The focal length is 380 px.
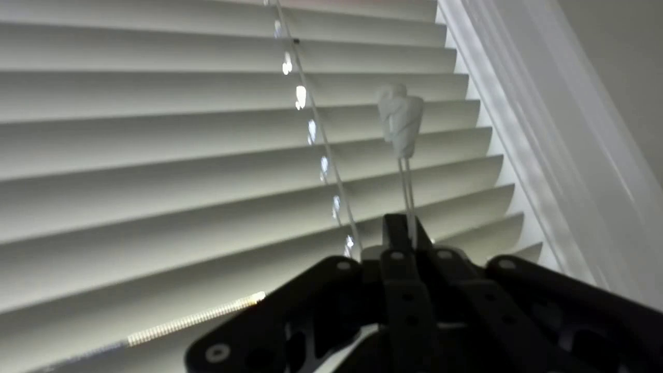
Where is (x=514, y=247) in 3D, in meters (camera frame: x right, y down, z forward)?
(0.113, 0.037, 0.239)

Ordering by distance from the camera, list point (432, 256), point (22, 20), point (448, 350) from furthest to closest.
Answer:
point (22, 20) > point (432, 256) > point (448, 350)

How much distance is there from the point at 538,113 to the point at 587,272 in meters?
0.104

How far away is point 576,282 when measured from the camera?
11.1 centimetres

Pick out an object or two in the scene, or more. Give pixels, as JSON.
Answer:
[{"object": "white tassel", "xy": [405, 121]}]

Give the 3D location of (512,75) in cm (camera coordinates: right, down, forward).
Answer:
(12.1, -7.6, 25.7)

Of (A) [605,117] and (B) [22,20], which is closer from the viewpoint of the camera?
(B) [22,20]

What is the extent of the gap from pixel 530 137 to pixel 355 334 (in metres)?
0.189

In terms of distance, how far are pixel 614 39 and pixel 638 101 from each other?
3.07 inches

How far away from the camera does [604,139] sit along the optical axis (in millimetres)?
261

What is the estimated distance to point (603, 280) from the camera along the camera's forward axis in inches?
8.70

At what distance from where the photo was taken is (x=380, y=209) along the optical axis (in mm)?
209

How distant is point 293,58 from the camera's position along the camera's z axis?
238 mm

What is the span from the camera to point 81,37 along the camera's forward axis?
0.189m

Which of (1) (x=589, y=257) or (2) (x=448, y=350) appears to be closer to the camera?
(2) (x=448, y=350)

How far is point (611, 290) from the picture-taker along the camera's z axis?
0.717ft

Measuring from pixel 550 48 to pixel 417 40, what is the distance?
0.315ft

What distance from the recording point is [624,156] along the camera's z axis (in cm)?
26.2
